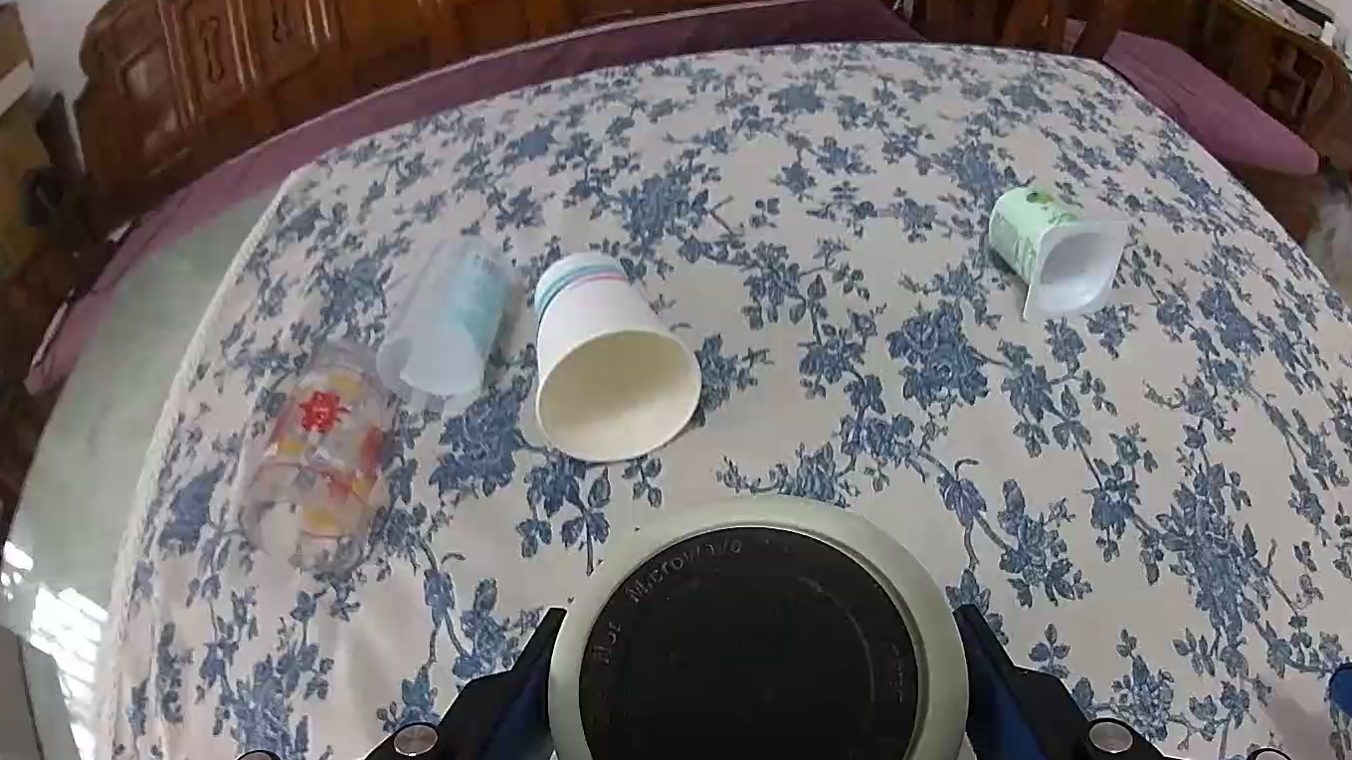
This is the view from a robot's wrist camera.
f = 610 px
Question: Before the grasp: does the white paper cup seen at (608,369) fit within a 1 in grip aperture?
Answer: No

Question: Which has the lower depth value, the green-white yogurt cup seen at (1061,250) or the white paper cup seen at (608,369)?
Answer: The white paper cup

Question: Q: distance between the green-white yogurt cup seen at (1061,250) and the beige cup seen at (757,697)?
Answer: Approximately 11.5 in

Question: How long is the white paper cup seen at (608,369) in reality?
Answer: Approximately 3.7 in

